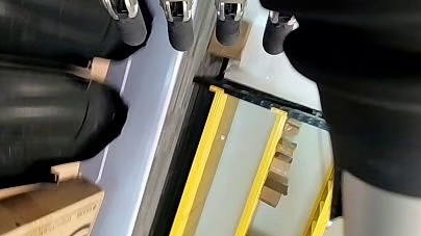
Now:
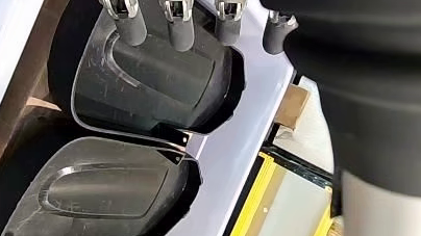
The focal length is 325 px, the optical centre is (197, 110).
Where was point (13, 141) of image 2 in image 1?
out of view
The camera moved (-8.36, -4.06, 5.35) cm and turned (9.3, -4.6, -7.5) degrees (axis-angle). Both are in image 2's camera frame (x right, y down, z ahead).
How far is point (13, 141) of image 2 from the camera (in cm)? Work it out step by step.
Match in image 1: out of view, so can't triangulate
Depth ≈ 26.8 cm
